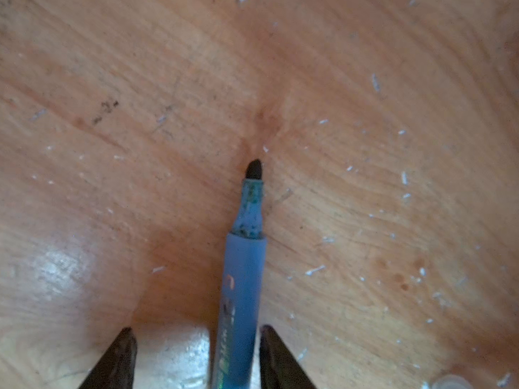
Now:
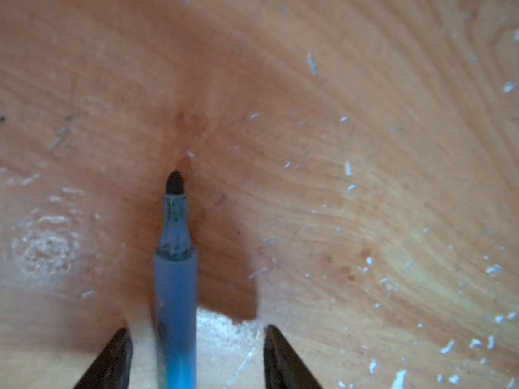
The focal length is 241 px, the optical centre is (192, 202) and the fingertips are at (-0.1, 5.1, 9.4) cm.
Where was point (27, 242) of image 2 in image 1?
[115, 212]
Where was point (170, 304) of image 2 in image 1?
[240, 282]
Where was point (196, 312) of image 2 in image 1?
[259, 297]
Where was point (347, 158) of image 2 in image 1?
[403, 168]
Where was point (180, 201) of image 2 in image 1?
[259, 186]
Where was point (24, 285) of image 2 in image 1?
[104, 253]
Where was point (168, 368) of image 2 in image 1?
[230, 351]
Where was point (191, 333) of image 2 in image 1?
[255, 316]
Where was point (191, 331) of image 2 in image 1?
[255, 314]
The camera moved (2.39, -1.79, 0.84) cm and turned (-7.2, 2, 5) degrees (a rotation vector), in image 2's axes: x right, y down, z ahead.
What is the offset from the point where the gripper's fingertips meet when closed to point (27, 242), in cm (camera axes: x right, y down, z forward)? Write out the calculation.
Same point in image 1: (115, 212)
Lens distortion: small
Without the rotation = (115, 212) rotated by (7.2, -2, -5) degrees = (105, 189)
Disparity in x = 105 - 27 = 78 px
Pixels from centre = 105 - 192 = -87 px
Depth = (focal length * move right - pixels from centre * move ahead) / disparity = (241 * 2.39 - (-87) * 0.84) / 78 = (575.99 - (-73.08)) / 78 = 649.07 / 78 = 8.3 cm
Right of the camera = (x - centre x) * depth / focal length = (27 - 192) * 8.3 / 241 = -5.7 cm
Down from the camera = (y - centre y) * depth / focal length = (242 - 202) * 8.3 / 241 = 1.4 cm
From the fingertips = (right, down, depth) - fingertips = (-5.7, 1.4, 8.3) - (-0.1, 5.1, 9.4) = (-5.6, -3.7, -1.1) cm
Between the fingers? no
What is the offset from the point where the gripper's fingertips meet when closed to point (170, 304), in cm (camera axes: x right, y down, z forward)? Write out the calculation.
Same point in image 1: (240, 282)
Lens distortion: small
Without the rotation = (240, 282) rotated by (7.2, -2, -5) degrees = (235, 245)
Disparity in x = 235 - 170 = 65 px
Pixels from centre = 235 - 192 = 43 px
Depth = (focal length * move right - pixels from centre * move ahead) / disparity = (241 * 2.39 - 43 * 0.84) / 65 = (575.99 - 36.12) / 65 = 539.87 / 65 = 8.3 cm
Right of the camera: about -0.8 cm
Down from the camera: about 3.3 cm
From the fingertips = (right, down, depth) - fingertips = (-0.8, 3.3, 8.3) - (-0.1, 5.1, 9.4) = (-0.7, -1.8, -1.1) cm
Between the fingers? no
